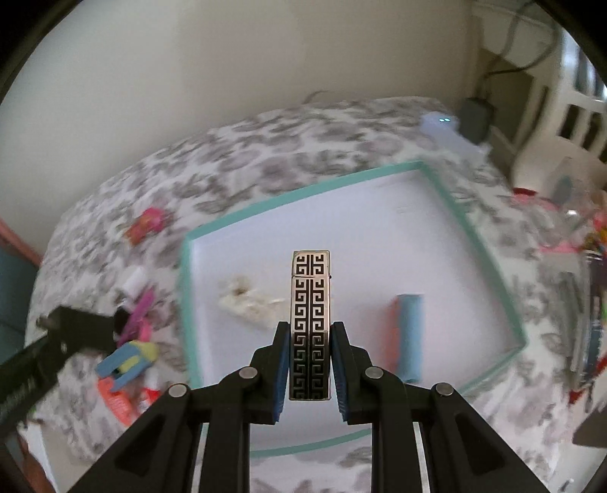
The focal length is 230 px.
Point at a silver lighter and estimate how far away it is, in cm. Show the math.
Location: (311, 288)
Edge pixels: (291, 325), (329, 325)
Apparent size = 329 - 291 = 38 px
True size: about 1.9 cm
Depth = focal length * true size / apparent size = 230 * 1.9 / 38 = 11.5 cm
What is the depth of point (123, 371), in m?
0.180
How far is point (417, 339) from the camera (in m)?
0.145
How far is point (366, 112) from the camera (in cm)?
34.2
